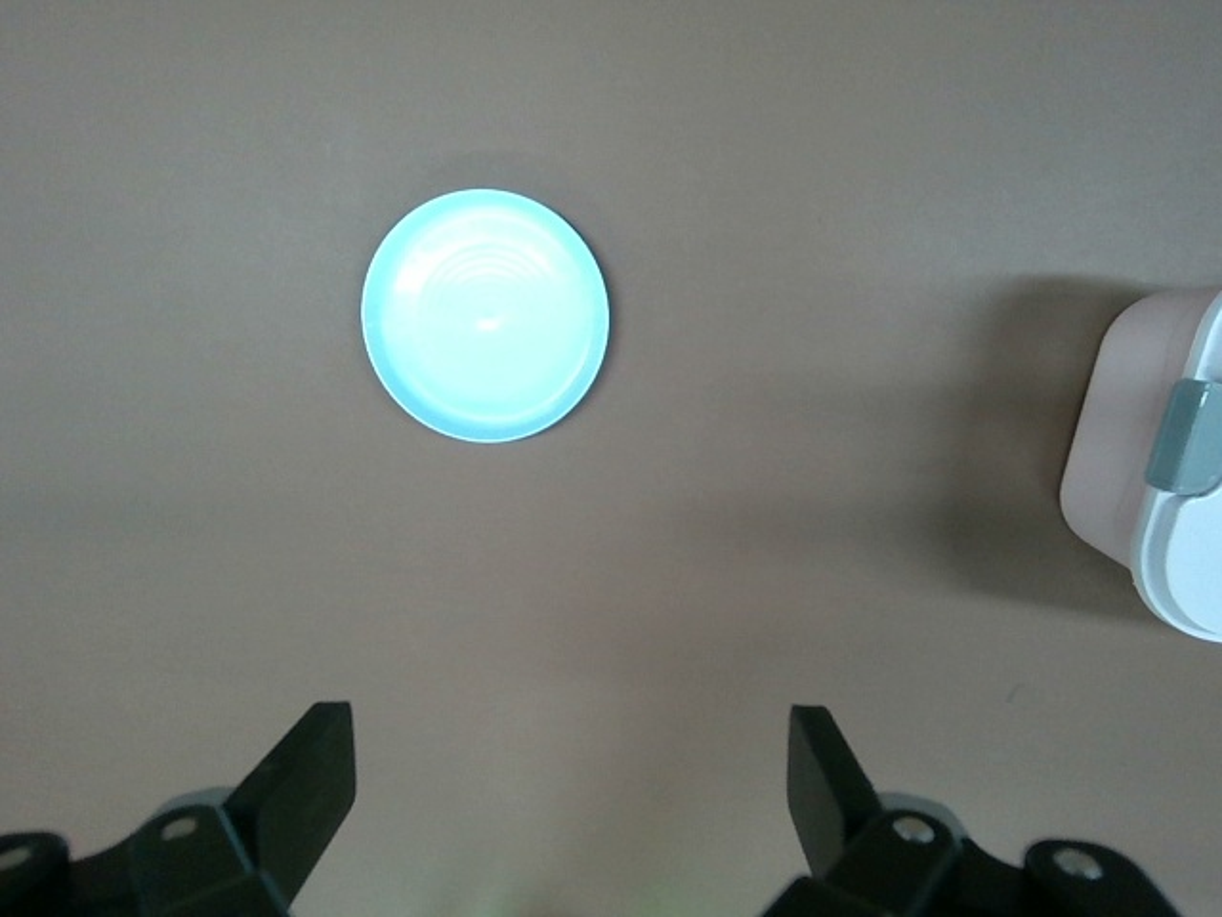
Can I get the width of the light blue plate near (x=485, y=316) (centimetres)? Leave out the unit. 18.5
